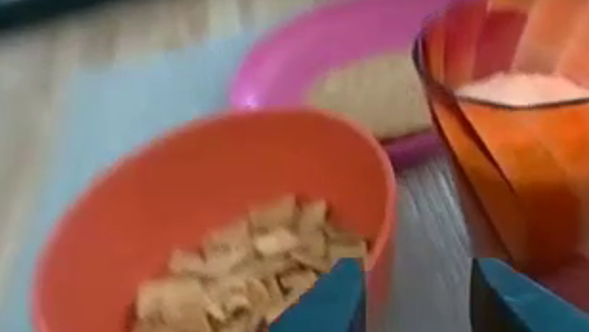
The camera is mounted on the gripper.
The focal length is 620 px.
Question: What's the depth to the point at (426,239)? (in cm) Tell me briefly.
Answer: About 31.3 cm.

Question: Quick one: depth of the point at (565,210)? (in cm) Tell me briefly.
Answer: Around 21.6 cm.

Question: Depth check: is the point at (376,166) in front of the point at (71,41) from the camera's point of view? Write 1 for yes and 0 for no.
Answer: 1

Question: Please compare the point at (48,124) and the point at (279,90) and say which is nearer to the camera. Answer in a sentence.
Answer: The point at (279,90) sits closer.

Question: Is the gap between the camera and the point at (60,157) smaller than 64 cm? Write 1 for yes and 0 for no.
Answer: 1

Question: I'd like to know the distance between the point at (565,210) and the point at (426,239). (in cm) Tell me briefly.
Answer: Approximately 10.4 cm.

